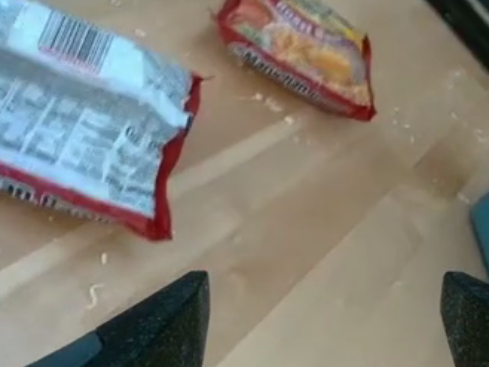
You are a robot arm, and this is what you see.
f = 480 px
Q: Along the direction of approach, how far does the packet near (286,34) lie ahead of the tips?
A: 28.4 cm
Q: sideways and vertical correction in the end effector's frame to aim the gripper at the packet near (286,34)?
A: 0.6 cm to the left, then 5.3 cm up
